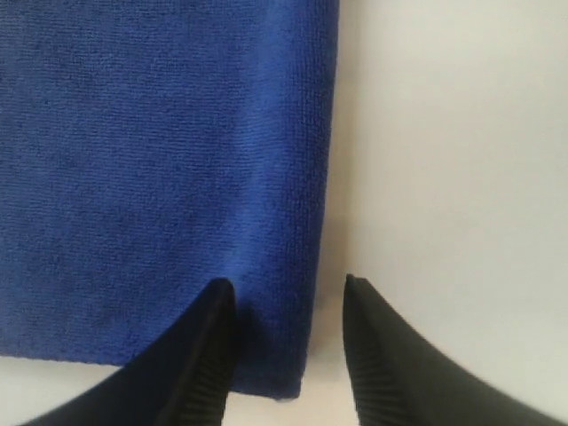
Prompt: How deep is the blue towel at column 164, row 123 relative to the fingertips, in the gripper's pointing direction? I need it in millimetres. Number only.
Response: 41

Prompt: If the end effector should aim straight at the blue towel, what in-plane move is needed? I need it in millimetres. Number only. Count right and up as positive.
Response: -40, +43

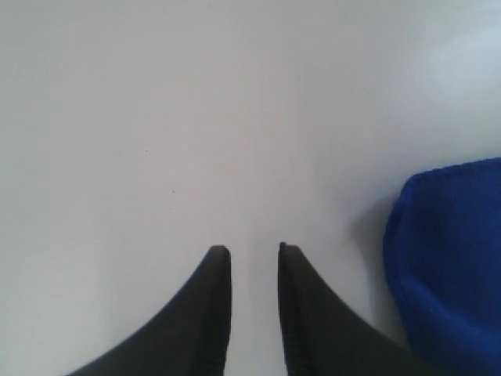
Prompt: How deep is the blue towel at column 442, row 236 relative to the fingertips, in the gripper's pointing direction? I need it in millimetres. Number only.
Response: 57

